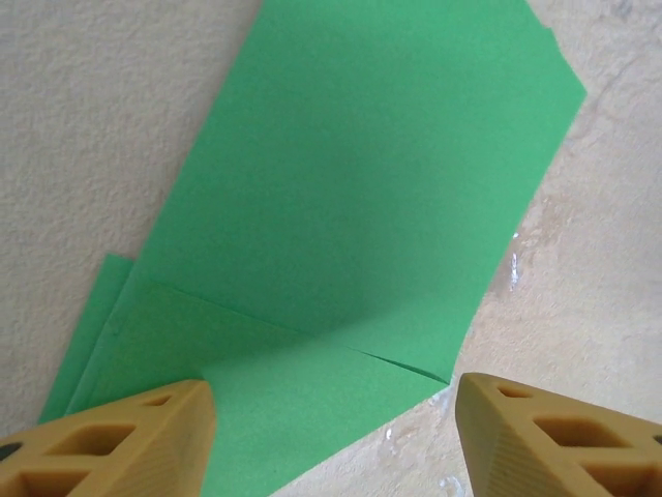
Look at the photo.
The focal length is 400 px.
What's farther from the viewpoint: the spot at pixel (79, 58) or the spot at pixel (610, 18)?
spot at pixel (610, 18)

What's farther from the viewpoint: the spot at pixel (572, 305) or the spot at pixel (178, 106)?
spot at pixel (572, 305)

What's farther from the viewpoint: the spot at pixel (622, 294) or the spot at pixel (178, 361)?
spot at pixel (622, 294)

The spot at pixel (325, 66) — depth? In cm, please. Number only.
9.3

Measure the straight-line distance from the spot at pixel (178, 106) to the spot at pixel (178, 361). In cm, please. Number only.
5.5

